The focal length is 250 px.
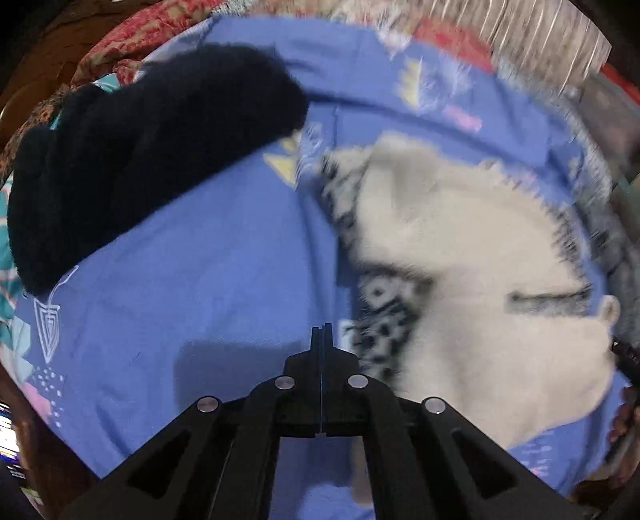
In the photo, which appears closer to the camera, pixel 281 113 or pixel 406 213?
pixel 406 213

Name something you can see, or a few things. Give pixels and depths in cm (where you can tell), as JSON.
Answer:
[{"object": "red patterned blanket", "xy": [132, 36]}, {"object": "dark navy fleece garment", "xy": [132, 140], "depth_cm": 18.5}, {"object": "blue bedsheet", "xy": [208, 256], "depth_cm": 21.4}]

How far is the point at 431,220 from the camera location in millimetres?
182

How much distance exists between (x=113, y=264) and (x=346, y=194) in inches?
10.04

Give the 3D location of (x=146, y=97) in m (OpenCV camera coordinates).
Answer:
(-0.217, -0.218, 0.186)

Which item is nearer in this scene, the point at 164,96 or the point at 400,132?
the point at 164,96

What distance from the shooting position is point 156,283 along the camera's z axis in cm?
19.7

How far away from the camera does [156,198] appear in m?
0.231

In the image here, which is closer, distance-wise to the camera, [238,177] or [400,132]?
[238,177]

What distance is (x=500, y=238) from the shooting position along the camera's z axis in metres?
0.194

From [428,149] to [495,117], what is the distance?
0.394 metres

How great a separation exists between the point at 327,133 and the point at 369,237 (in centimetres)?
22.9

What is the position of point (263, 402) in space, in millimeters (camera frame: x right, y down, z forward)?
(-18, 40, 68)

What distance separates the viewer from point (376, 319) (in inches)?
6.28

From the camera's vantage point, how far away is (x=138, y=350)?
167 mm

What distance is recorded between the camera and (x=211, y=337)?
181mm

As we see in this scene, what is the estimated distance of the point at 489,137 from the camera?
1.143ft

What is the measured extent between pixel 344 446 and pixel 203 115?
35.4 centimetres
